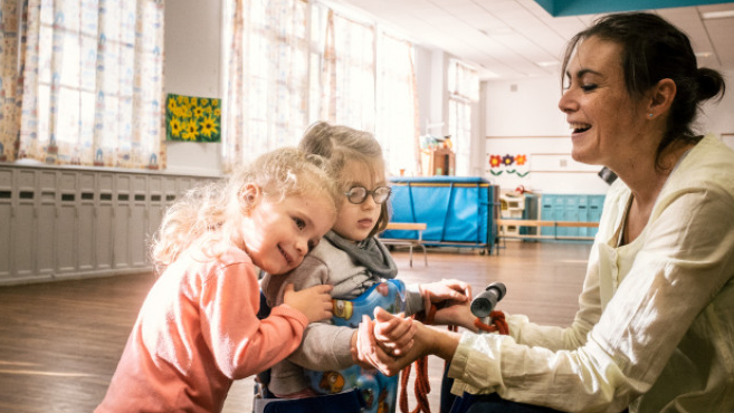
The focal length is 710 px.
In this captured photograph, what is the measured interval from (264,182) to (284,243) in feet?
0.43

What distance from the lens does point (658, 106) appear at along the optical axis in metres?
1.29

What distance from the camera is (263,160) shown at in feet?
4.64

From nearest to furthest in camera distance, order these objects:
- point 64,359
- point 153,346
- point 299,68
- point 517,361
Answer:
point 517,361
point 153,346
point 64,359
point 299,68

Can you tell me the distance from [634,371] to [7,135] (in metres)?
5.80

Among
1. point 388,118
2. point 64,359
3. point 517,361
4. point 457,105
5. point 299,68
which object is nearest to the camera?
point 517,361

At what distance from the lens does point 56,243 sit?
6.17 metres

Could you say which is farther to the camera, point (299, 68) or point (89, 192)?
point (299, 68)

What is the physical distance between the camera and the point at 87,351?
343 centimetres

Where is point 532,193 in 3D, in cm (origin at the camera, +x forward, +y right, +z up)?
(1624, 373, 29)

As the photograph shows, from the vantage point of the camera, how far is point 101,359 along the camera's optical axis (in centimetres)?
326

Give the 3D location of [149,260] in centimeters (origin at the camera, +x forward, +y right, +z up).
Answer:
(723, -222, -55)

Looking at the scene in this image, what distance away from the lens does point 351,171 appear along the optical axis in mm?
1521

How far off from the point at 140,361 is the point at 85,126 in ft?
18.5

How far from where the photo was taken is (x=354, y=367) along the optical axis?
4.60 ft

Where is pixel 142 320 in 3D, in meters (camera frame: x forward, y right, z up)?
(1.40, -0.44, -0.23)

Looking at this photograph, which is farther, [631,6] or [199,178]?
[631,6]

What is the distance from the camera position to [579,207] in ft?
51.5

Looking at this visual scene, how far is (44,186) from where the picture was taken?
19.8 feet

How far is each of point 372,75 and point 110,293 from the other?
722cm

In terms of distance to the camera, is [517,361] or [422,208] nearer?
[517,361]

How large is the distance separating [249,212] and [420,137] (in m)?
11.4

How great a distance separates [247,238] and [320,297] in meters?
0.18
